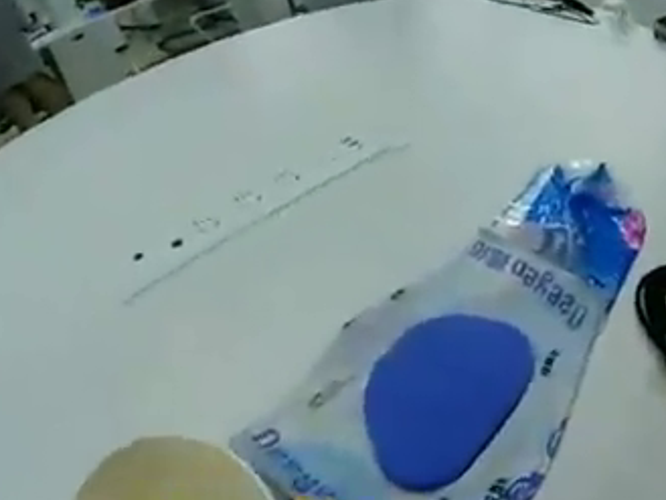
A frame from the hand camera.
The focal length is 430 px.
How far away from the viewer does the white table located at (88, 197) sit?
Around 0.409 meters.
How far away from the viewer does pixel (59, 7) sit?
Around 3.981 meters.
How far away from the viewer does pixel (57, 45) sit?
Around 2.143 meters.
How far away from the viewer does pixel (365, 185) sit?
Around 0.364 meters.
